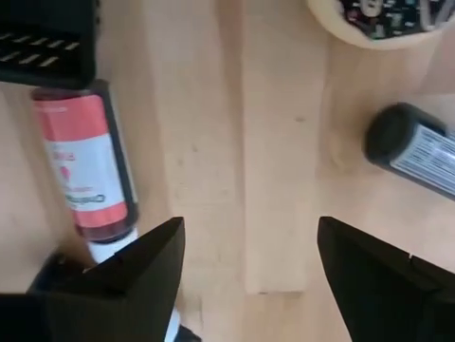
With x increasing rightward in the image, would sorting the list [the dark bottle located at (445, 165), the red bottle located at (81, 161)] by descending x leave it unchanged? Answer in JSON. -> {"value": "yes"}
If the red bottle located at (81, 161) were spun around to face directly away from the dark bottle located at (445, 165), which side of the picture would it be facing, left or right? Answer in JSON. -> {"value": "left"}
